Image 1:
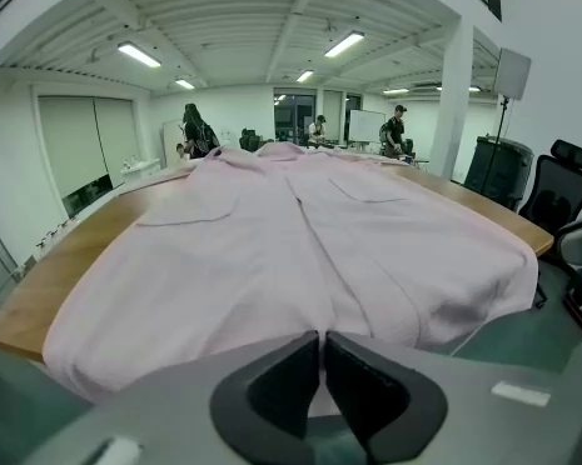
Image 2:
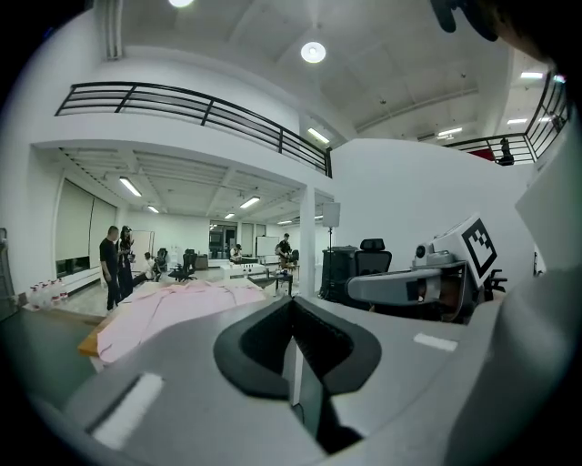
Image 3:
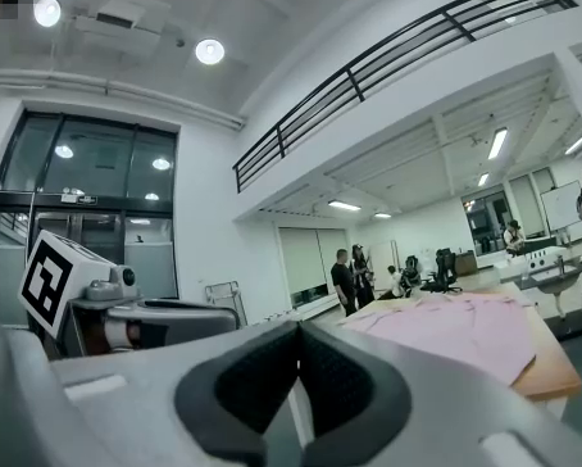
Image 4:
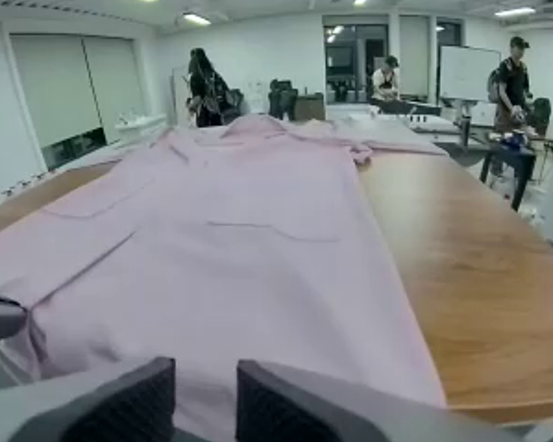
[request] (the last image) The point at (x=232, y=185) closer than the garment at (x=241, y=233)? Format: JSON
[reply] {"result": false}
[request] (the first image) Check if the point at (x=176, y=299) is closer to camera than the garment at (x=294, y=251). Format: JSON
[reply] {"result": true}
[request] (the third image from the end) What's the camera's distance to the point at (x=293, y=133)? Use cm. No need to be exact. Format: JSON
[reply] {"result_cm": 282}
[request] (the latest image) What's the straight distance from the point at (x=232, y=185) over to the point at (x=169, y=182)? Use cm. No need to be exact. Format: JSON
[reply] {"result_cm": 13}
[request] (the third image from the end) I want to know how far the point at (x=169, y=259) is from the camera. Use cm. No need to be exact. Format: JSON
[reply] {"result_cm": 502}
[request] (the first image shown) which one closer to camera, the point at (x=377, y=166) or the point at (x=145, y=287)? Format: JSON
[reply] {"result": "point at (x=145, y=287)"}
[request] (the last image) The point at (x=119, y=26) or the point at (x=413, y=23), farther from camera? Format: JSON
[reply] {"result": "point at (x=413, y=23)"}
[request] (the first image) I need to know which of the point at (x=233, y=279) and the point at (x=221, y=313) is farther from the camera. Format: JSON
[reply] {"result": "point at (x=233, y=279)"}
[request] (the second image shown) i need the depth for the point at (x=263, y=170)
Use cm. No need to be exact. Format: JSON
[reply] {"result_cm": 221}
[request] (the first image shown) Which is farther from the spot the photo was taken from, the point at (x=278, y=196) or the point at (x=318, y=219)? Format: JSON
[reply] {"result": "point at (x=278, y=196)"}
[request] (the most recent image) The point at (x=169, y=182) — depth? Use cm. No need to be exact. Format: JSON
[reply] {"result_cm": 49}
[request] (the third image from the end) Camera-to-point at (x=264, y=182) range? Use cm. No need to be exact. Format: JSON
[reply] {"result_cm": 329}
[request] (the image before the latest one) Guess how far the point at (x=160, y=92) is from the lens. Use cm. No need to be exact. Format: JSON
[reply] {"result_cm": 315}
